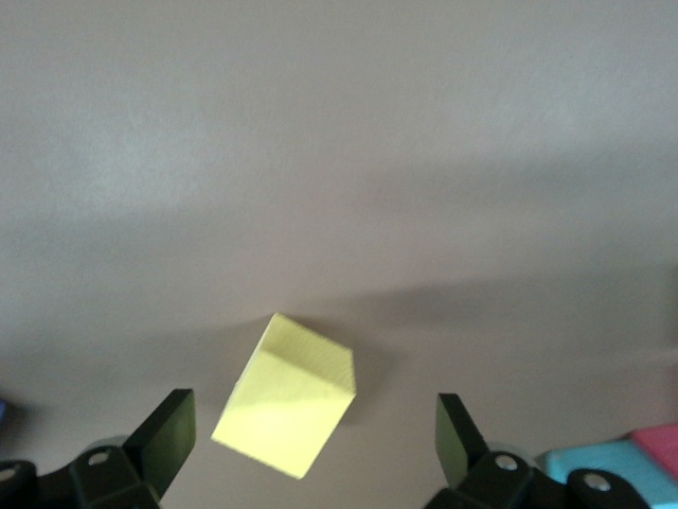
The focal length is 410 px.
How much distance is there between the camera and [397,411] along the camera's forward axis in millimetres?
296

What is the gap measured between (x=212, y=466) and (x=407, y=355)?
16.9 cm

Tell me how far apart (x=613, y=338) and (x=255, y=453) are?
25.1cm

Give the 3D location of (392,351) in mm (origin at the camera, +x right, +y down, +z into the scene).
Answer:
(35, 64, 286)

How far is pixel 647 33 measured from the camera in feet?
0.796

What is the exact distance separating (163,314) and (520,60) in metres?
0.280

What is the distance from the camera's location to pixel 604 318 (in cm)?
28.1

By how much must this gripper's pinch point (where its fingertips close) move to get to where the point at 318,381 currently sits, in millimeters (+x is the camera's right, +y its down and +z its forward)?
(-3, 5, 63)

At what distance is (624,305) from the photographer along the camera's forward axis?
279 mm

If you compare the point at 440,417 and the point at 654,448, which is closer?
the point at 440,417

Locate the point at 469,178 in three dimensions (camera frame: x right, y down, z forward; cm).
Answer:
(8.1, -5.1, 26.0)

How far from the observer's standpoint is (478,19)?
0.789ft

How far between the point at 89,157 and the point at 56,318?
0.114 m

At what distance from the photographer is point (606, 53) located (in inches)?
9.64

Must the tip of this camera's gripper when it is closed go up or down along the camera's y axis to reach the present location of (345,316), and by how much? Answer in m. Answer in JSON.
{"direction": "up", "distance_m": 0.023}

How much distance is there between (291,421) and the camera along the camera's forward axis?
0.762ft

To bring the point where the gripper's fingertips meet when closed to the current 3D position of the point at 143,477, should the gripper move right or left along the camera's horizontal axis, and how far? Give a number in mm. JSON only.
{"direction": "left", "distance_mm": 45}

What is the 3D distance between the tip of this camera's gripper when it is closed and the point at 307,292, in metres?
0.120

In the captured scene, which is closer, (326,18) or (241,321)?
(326,18)

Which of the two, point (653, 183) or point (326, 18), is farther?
point (653, 183)

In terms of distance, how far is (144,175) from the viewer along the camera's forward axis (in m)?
0.259

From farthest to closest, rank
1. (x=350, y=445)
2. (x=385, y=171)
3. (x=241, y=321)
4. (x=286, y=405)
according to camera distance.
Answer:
(x=350, y=445), (x=241, y=321), (x=385, y=171), (x=286, y=405)

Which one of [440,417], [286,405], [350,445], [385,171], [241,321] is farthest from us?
[350,445]

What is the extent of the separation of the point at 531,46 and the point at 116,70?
0.250m

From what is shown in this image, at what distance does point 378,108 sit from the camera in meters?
0.251

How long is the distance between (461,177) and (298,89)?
115 mm

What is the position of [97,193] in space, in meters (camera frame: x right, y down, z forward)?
(-0.157, -0.042, 0.262)
